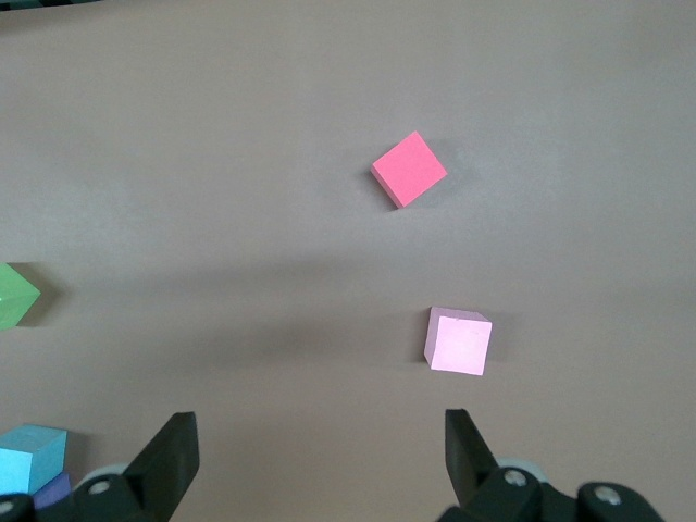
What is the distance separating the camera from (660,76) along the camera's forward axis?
499 millimetres

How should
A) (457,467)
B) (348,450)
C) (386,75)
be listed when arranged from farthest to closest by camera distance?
(348,450), (386,75), (457,467)

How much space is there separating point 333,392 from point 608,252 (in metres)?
0.388

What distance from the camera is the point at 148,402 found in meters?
0.557

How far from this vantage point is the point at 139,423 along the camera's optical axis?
1.837 feet

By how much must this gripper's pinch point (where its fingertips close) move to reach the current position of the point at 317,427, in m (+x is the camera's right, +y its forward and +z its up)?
(-0.033, 0.388, -0.157)

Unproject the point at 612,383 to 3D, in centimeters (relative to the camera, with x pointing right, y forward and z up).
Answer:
(33.5, 53.3, -15.4)

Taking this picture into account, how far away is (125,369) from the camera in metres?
0.553

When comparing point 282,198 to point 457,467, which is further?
point 282,198

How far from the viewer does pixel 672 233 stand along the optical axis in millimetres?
514

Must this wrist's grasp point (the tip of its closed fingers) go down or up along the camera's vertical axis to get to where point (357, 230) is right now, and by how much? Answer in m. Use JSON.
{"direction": "up", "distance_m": 0.101}

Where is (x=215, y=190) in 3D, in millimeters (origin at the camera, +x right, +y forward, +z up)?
(-169, 528, 90)

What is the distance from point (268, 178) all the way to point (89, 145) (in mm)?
233

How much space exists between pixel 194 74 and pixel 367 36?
21.8cm

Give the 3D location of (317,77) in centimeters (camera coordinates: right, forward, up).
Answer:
(-4.1, 51.3, 22.6)

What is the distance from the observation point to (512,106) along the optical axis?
1.666 feet

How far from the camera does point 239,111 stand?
1.703 feet

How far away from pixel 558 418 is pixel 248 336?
0.414 m

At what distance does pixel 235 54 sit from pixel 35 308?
0.420 metres

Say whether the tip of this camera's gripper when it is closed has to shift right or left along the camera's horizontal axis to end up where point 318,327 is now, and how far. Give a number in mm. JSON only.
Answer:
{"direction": "left", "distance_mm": 31}

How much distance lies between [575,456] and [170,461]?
22.71 inches

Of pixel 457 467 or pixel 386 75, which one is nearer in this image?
pixel 457 467

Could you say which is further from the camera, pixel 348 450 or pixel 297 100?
pixel 348 450

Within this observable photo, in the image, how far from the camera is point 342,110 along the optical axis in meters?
0.515

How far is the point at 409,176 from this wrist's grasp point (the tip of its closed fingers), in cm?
34.1

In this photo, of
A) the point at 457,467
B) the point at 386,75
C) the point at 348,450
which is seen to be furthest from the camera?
the point at 348,450

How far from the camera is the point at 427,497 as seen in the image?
555mm
